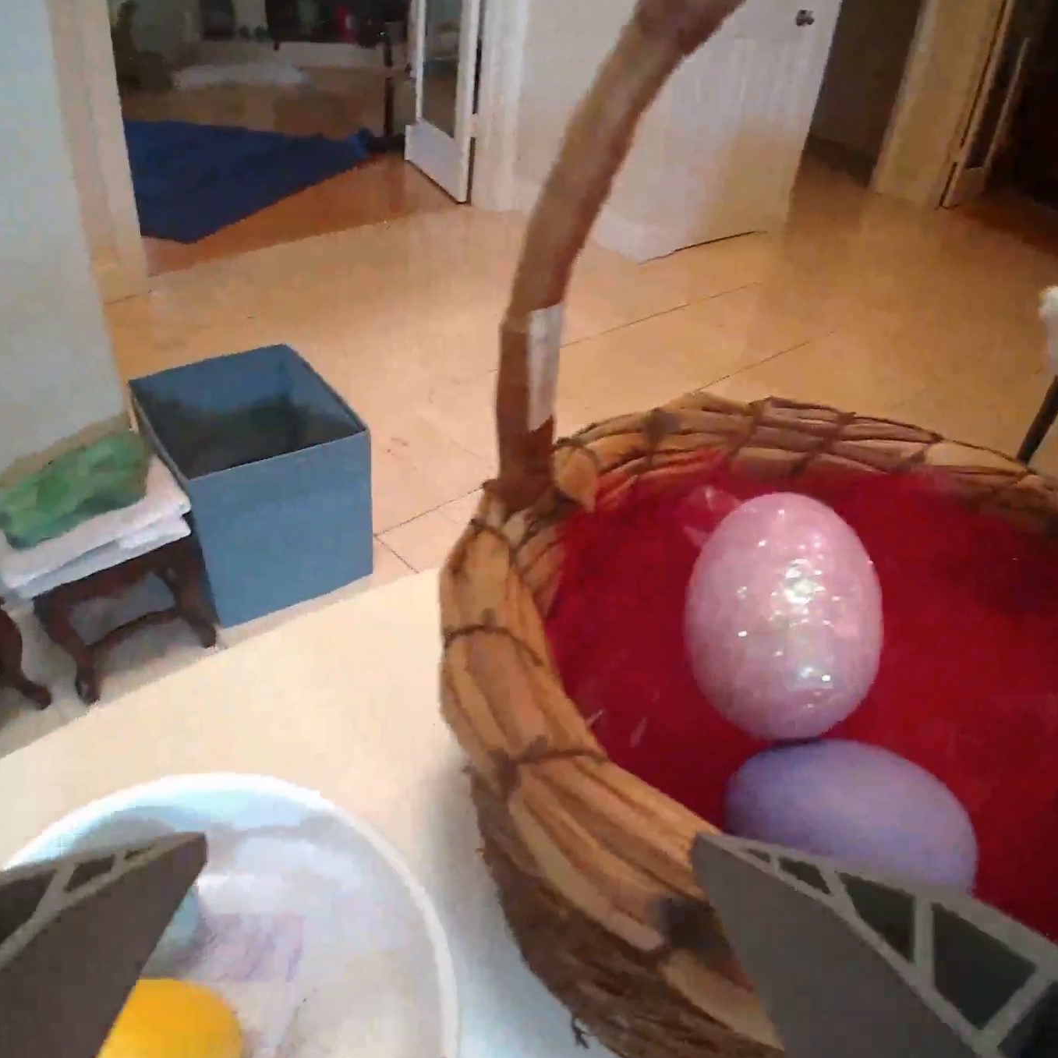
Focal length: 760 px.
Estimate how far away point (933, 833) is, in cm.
13.6
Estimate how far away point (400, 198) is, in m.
3.221
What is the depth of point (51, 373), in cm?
117.9
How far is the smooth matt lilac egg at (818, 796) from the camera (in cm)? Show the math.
Physical size ≈ 4.8 cm
Endpoints: (733, 775), (975, 837)
Apparent size = sqrt((975 - 733)^2 + (837 - 775)^2) = 250 px
Distance from the camera = focal length * physical size / apparent size = 760 * 4.8 / 250 = 14.6 cm
